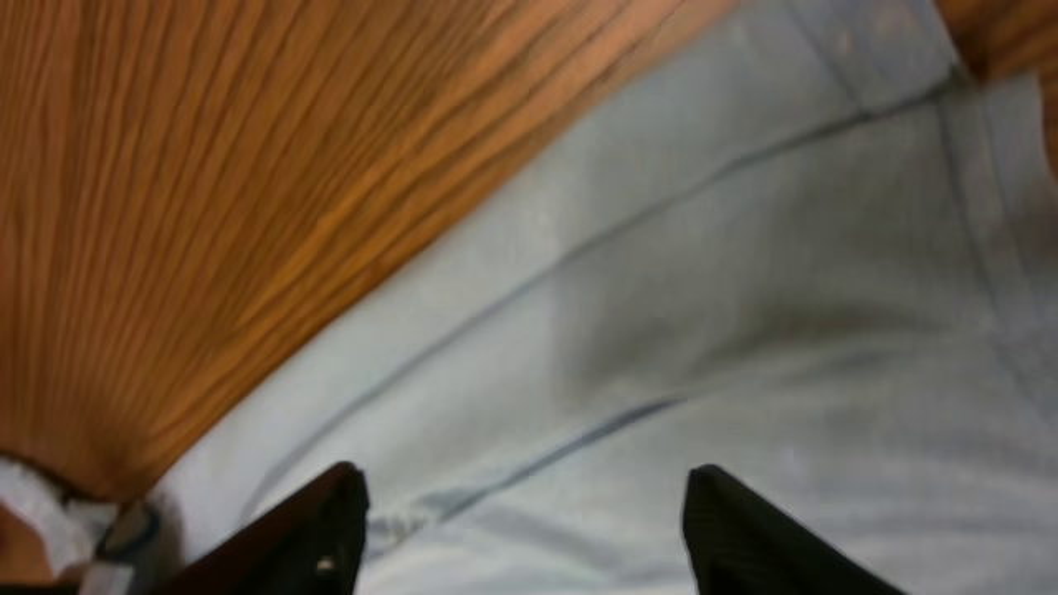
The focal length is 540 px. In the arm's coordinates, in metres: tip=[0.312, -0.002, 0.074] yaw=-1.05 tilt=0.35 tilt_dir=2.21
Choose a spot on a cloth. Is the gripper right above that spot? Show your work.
Cloth: pixel (744, 291)
Spot straight below the gripper: (617, 297)
Offset right in the picture ≈ 0.034 m
Offset up in the picture ≈ 0.008 m
Picture right, in the arm's axes = (cos(yaw), sin(yaw)) = (cos(-1.05), sin(-1.05)) = (0.498, -0.867)
Picture up, in the arm's axes = (-sin(yaw), cos(yaw)) = (0.867, 0.498)
Move = offset right · picture right + offset up · picture up = 0.034 · (0.498, -0.867) + 0.008 · (0.867, 0.498) = (0.024, -0.025) m
Goal = tip + move = (0.312, -0.002) + (0.024, -0.025) = (0.336, -0.027) m
Distance to move = √(0.024² + (-0.025)²) = 0.035 m
Lined up (within 0.02 m)? 0.035 ≥ 0.02, so no
